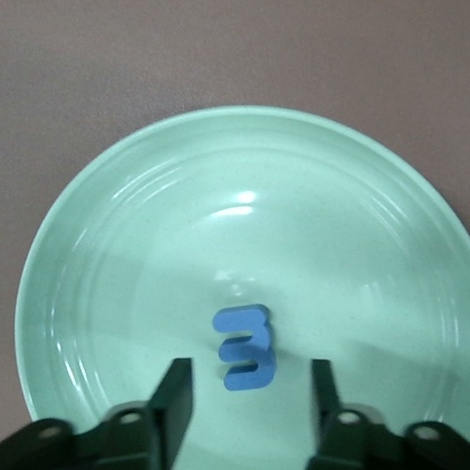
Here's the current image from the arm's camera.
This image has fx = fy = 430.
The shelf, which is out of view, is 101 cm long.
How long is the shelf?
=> The shelf is 101 cm long.
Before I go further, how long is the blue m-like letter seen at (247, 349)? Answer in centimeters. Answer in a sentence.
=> My estimate is 3.7 cm.
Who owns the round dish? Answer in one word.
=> Unknown
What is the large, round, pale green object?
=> It is a shallow dish that looks like a plate.
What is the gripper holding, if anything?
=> The gripper is not holding anything.
